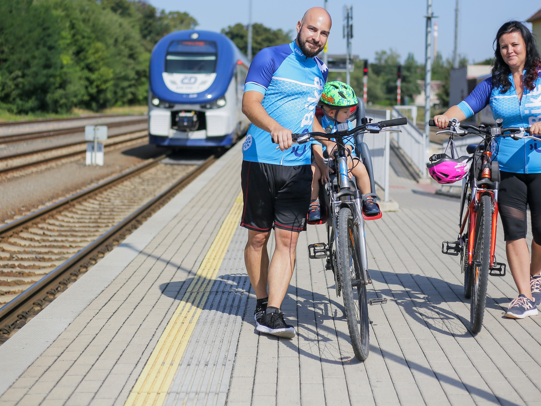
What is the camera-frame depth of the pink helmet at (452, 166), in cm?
421.5
